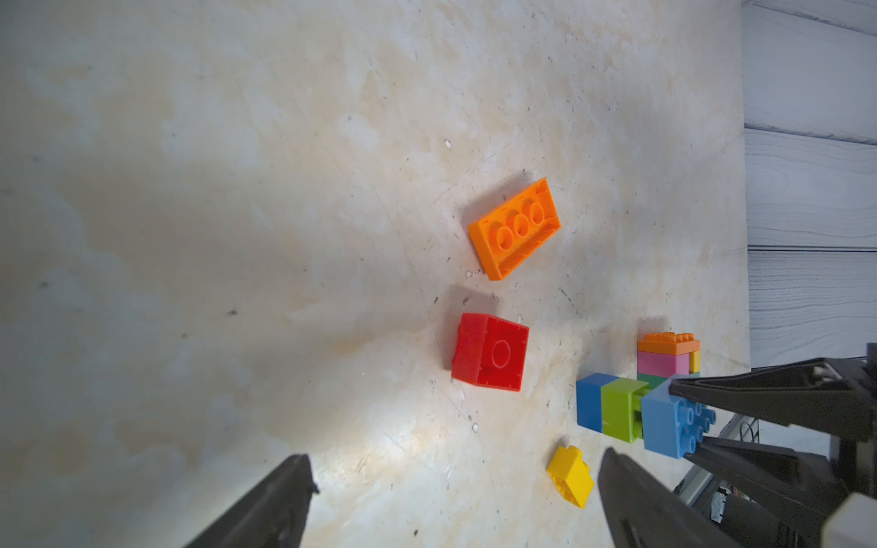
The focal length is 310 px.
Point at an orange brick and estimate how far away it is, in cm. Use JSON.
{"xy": [522, 223], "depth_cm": 17.7}
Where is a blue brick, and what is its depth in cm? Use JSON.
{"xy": [677, 421], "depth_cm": 18.1}
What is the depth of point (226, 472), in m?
0.103
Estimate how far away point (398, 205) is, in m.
0.141
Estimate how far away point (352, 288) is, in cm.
12.9
